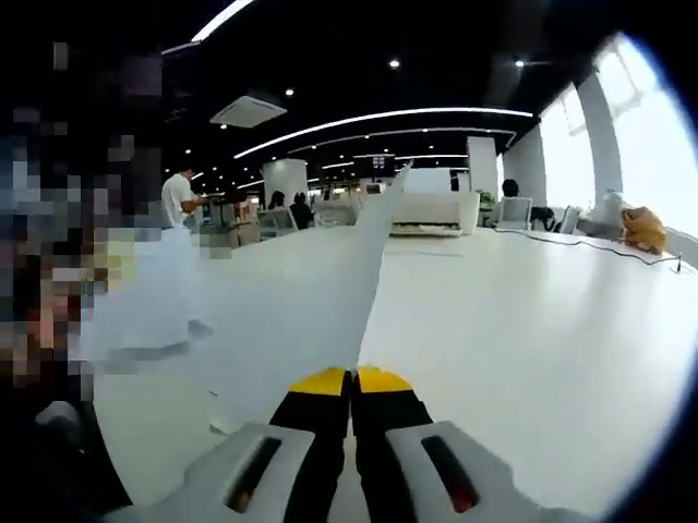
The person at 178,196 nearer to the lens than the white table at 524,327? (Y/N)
N
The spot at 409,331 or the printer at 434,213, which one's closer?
The spot at 409,331
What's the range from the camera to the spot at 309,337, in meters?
0.202m
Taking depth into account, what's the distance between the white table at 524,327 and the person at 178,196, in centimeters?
251.1cm
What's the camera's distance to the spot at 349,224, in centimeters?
121.8cm
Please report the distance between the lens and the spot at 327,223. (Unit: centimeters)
117.5cm
